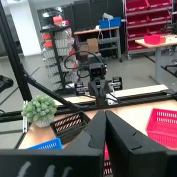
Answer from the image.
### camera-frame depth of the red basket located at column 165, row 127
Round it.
~0.60 m

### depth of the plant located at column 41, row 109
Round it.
~0.67 m

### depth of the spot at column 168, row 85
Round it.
~2.71 m

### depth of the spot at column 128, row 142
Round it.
~0.06 m

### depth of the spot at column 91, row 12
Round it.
~4.25 m

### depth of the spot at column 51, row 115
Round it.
~0.70 m

